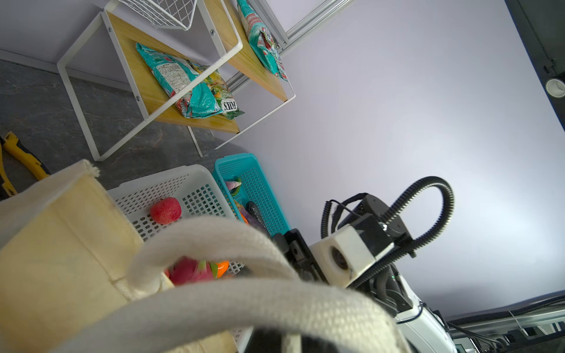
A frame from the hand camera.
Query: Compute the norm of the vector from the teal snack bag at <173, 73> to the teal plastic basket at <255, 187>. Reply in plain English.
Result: 462 millimetres or so.
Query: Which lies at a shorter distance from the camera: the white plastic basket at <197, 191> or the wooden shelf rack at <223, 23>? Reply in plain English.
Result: The wooden shelf rack is in front.
